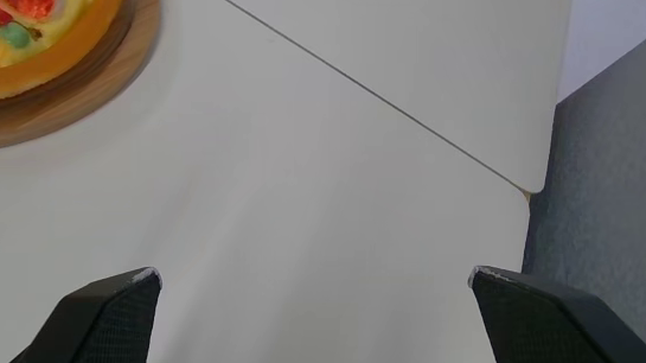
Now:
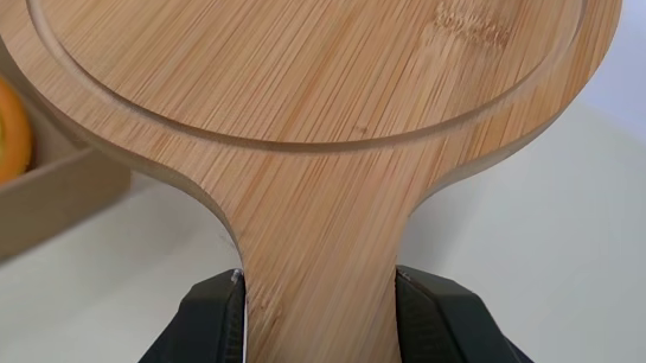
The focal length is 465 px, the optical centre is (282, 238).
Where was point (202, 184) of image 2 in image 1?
out of view
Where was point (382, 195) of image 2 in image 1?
out of view
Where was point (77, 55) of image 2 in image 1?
out of view
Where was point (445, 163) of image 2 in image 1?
out of view
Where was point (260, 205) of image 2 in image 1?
out of view
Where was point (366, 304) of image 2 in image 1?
out of view
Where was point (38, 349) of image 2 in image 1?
out of view
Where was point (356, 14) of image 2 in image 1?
out of view
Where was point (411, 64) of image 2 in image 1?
out of view
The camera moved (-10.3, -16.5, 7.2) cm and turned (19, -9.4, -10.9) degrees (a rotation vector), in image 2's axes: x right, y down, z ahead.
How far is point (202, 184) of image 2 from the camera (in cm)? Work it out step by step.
Same point in image 1: out of view, so can't triangulate
Depth by eye ≈ 11.0 cm
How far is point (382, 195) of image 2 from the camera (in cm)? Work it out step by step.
Same point in image 1: out of view, so can't triangulate
Depth by eye ≈ 10.8 cm
